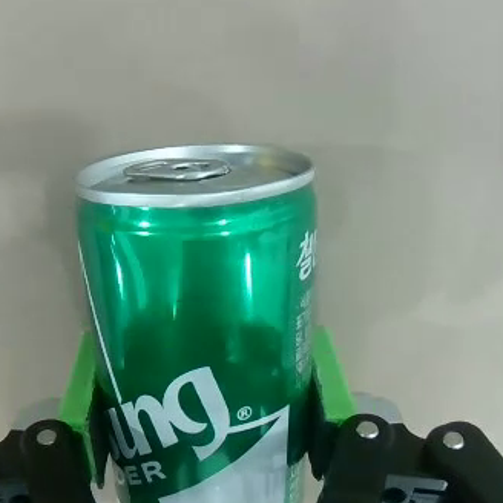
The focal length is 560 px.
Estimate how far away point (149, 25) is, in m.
0.130
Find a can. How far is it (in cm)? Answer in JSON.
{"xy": [198, 233], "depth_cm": 9.9}
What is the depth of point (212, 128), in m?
0.137
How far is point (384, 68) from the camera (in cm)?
13.0
